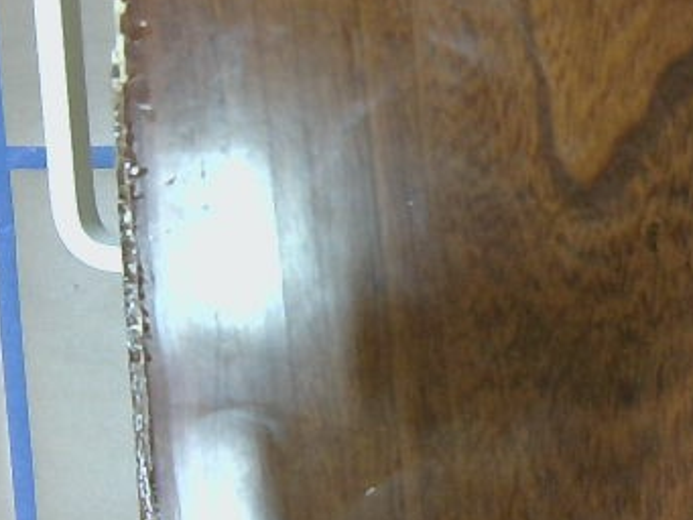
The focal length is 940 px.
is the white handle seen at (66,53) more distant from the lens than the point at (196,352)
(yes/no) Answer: Yes
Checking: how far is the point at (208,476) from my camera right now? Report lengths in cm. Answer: It's 22.5 centimetres away.
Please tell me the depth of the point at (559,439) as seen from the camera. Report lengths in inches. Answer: It's roughly 8.4 inches from the lens.
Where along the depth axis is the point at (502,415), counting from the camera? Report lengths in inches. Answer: That's 8.4 inches.
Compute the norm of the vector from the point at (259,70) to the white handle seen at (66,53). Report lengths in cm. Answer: My estimate is 9.0 centimetres.
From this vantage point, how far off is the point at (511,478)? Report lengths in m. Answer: It's roughly 0.216 metres from the lens.
